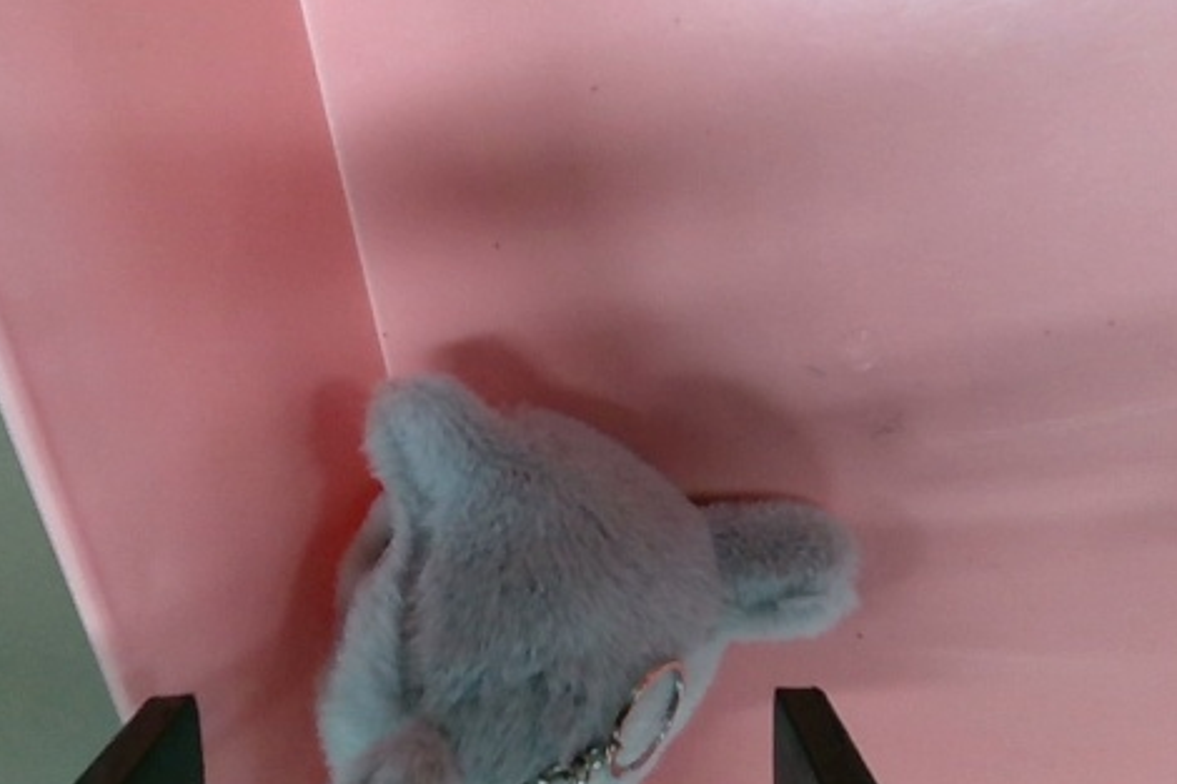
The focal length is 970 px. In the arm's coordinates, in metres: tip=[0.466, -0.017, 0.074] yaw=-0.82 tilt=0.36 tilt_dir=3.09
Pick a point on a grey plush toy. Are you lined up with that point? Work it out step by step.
Grey plush toy: at (542, 607)
Spot straight below the gripper: (496, 689)
Offset right in the image ≈ 0.005 m
Offset up in the image ≈ 0.010 m
Image right, in the arm's axes = (cos(yaw), sin(yaw)) = (cos(-0.82), sin(-0.82)) = (0.682, -0.731)
Image up, in the arm's axes = (-sin(yaw), cos(yaw)) = (0.731, 0.682)
Move = offset right × image right + offset up × image up = 0.005 × (0.682, -0.731) + 0.010 × (0.731, 0.682) = (0.011, 0.003) m
Goal = tip + move = (0.466, -0.017) + (0.011, 0.003) = (0.477, -0.014) m
Length of the move = √(0.011² + 0.003²) = 0.011 m
Lined up (within 0.02 m)? 0.011 < 0.02, so yes
